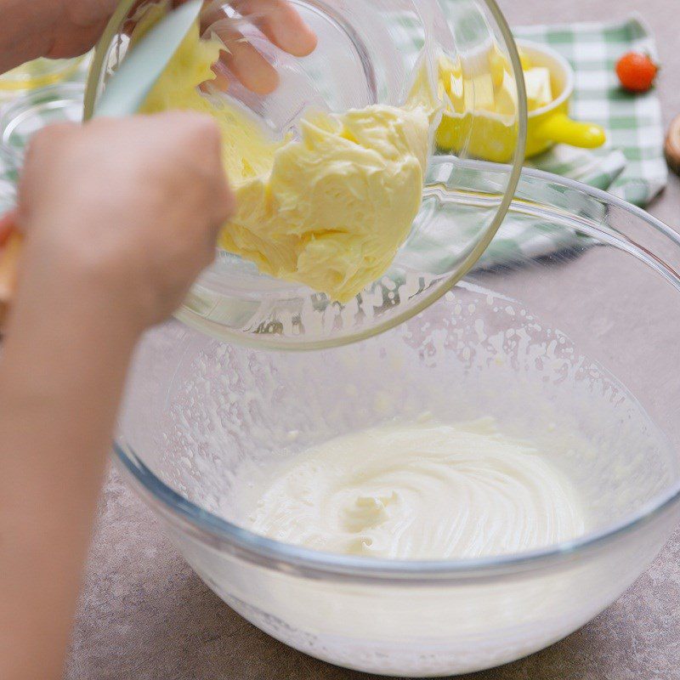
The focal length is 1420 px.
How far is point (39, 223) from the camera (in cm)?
79.3
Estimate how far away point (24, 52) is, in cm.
109.3
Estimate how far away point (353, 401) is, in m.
1.15
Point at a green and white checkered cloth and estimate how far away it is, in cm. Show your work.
Pixel: (608, 109)
Opposite edges: (586, 24), (635, 204)
Apparent span = √((635 - 586)² + (204 - 24)²) = 187 px
Physical span ≈ 19.0 cm
Depth = focal length × physical span / apparent span = 1420 × 19.0 / 187 = 144.3 cm
